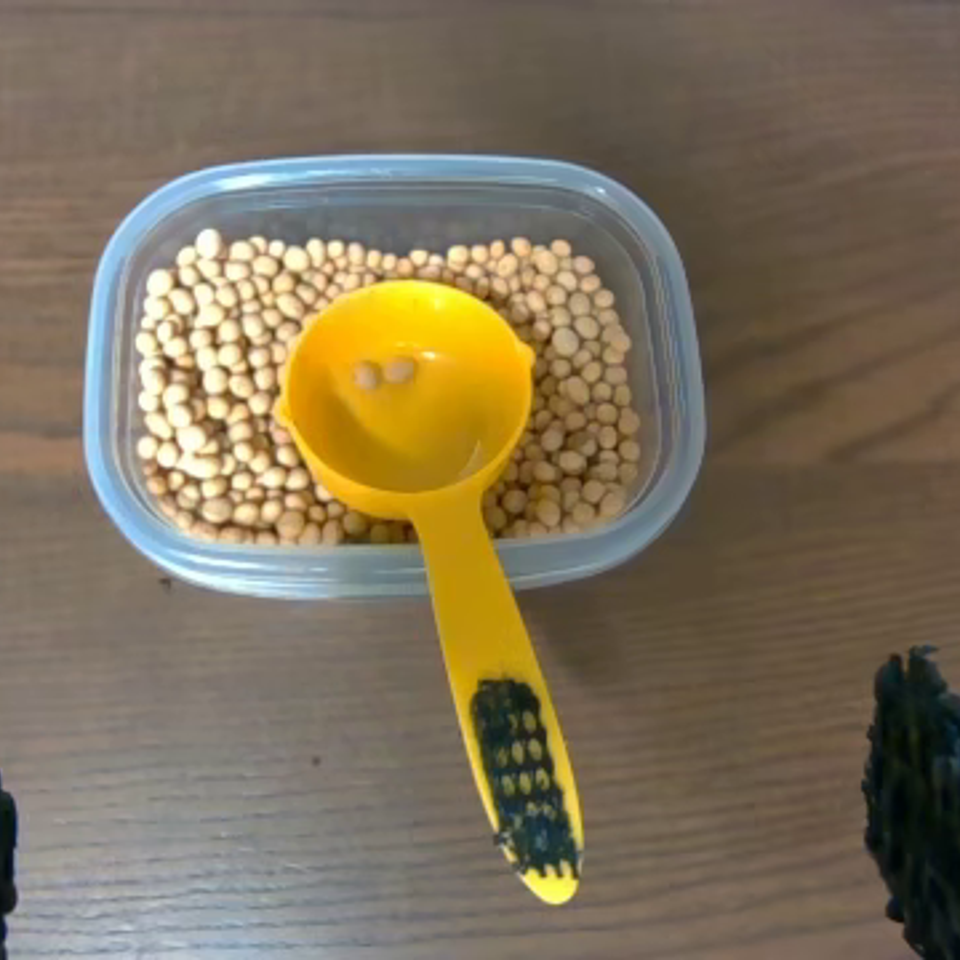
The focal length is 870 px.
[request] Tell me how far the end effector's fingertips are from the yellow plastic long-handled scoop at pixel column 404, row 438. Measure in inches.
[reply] I'd put it at 6.3 in.
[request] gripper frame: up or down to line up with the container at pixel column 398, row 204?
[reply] To aim directly at the container at pixel column 398, row 204, the end effector must shift, in its own frame, up.
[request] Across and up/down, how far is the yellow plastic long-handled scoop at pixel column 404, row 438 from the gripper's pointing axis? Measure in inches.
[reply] It's 0.1 in to the left and 0.9 in down in the gripper's frame.
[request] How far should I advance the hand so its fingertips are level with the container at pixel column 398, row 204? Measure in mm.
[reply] Approximately 188 mm.
